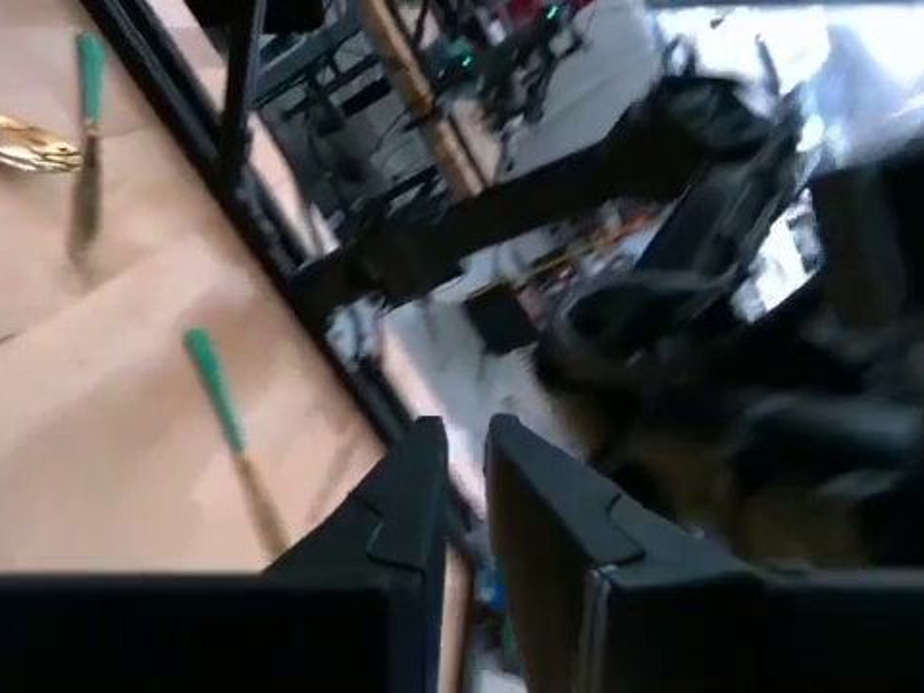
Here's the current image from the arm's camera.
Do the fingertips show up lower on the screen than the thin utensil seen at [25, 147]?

yes

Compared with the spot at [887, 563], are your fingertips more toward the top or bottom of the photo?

top

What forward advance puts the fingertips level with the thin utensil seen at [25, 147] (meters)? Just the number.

0.327

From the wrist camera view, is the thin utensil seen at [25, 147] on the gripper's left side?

yes

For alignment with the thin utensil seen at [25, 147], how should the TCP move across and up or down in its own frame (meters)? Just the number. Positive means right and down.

[-0.251, -0.034]

